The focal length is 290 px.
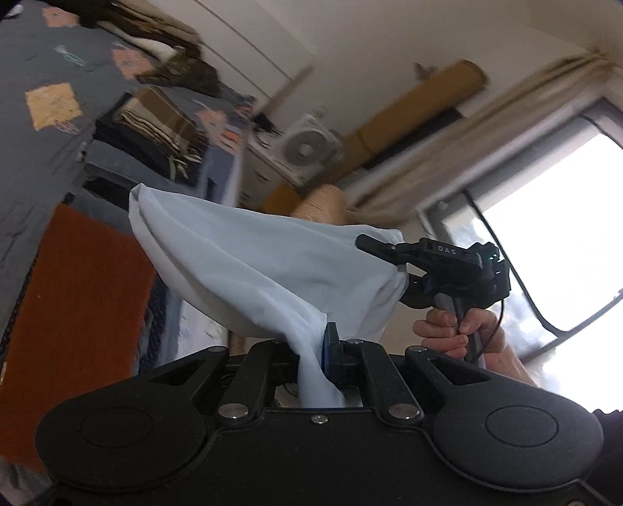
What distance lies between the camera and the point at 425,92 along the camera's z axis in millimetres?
1378

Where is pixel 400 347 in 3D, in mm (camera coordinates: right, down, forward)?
(296, 326, 1016)

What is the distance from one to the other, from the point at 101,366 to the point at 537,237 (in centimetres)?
130.7

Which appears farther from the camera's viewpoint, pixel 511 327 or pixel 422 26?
pixel 422 26

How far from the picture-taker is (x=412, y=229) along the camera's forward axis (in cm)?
124.4

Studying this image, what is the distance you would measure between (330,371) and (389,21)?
1838mm

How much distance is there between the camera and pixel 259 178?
5.104ft

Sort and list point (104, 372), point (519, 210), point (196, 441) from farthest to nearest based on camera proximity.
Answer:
1. point (519, 210)
2. point (104, 372)
3. point (196, 441)

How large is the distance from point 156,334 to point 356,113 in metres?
1.657

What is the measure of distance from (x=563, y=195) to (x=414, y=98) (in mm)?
967

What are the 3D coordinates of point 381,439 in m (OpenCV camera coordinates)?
(0.013, 0.038, 0.053)

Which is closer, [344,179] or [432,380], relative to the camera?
[432,380]

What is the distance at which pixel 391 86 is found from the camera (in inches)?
60.64

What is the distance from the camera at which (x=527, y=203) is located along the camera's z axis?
99.0cm

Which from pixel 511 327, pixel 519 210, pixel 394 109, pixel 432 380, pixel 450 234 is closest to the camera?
pixel 432 380

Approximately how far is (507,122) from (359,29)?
979mm

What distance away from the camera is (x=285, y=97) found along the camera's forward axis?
1.527 meters

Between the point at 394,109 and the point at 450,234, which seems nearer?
the point at 450,234

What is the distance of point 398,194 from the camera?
1.184 m

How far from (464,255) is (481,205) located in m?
1.030

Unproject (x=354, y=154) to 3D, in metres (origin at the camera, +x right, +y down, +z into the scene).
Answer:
(0.191, -0.578, 1.551)

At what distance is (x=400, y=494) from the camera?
37 millimetres

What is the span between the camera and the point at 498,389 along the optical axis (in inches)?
2.48
